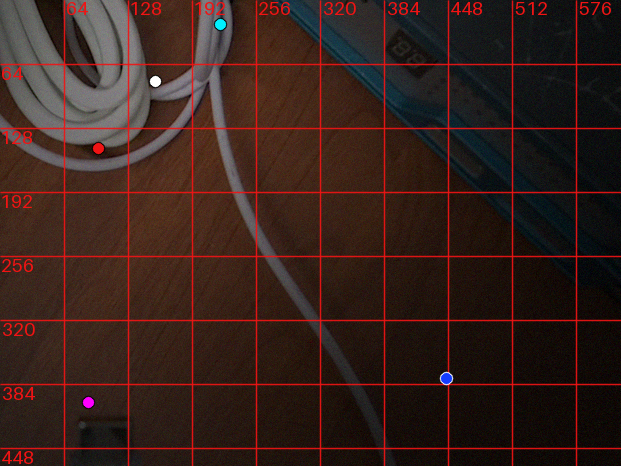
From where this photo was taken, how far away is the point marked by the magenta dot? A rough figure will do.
Its depth is about 19 cm.

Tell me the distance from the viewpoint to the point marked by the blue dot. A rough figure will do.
It's about 23 cm away.

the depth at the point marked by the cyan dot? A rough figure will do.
That's 21 cm.

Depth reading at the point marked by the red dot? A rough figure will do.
I'd estimate 21 cm.

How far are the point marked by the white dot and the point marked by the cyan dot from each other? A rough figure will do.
About 3 cm, straight-line.

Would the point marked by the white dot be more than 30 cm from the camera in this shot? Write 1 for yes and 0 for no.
0

